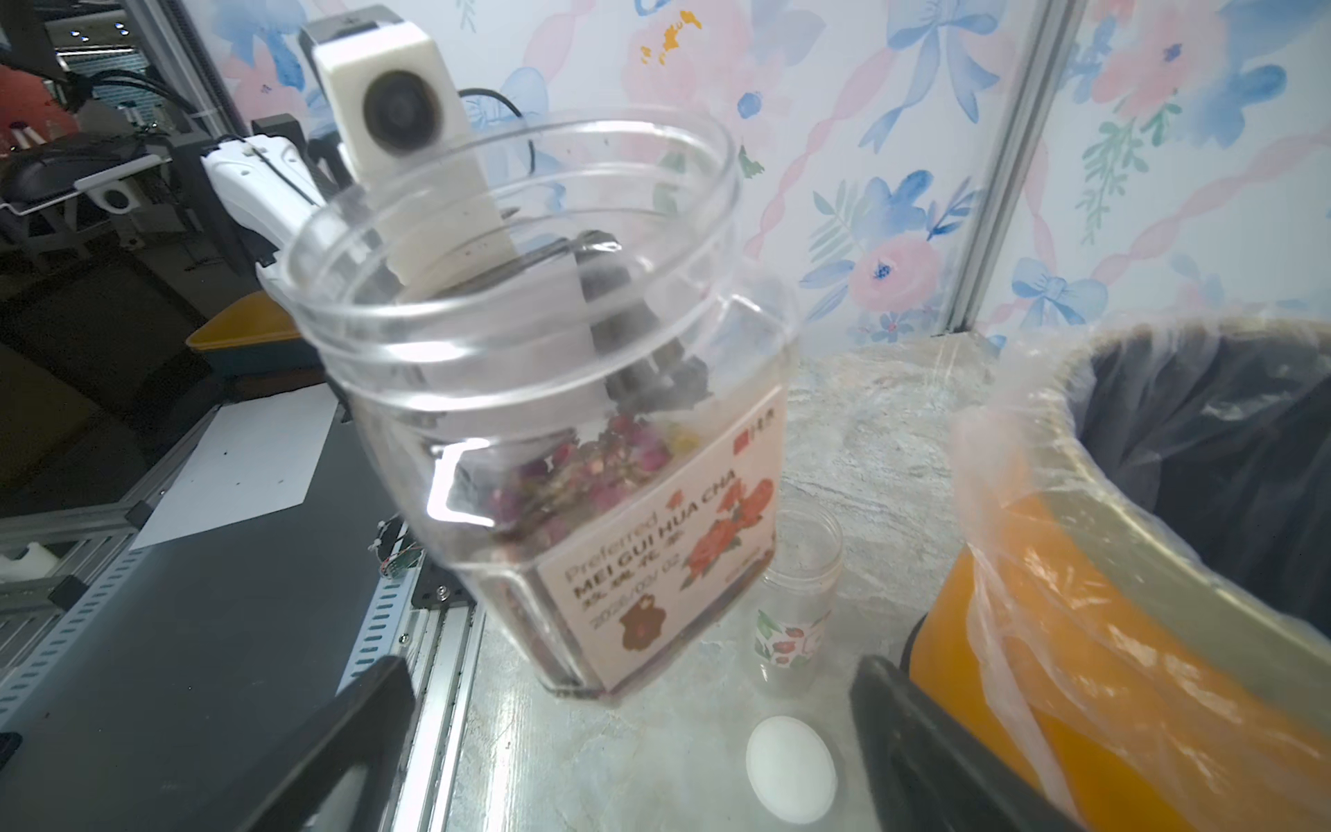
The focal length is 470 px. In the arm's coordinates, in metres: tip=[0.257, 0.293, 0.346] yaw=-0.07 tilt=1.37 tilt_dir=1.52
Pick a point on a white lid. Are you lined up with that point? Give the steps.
White lid: at (787, 760)
Going straight down, the gripper lands: below the picture
Offset right in the picture ≈ 0.086 m
Offset up in the picture ≈ 0.091 m
Picture right, in the arm's axes = (cos(yaw), sin(yaw)) = (cos(-0.07), sin(-0.07)) = (0.998, -0.070)
Picture up, in the arm's axes = (-sin(yaw), cos(yaw)) = (0.070, 0.998)
Move = offset right · picture right + offset up · picture up = 0.086 · (0.998, -0.070) + 0.091 · (0.070, 0.998) = (0.092, 0.085) m
Goal = tip + move = (0.257, 0.293) + (0.092, 0.085) = (0.349, 0.378) m
Length of the move = √(0.092² + 0.085²) = 0.125 m
Lined up (within 0.02 m)? 0.125 ≥ 0.02, so no
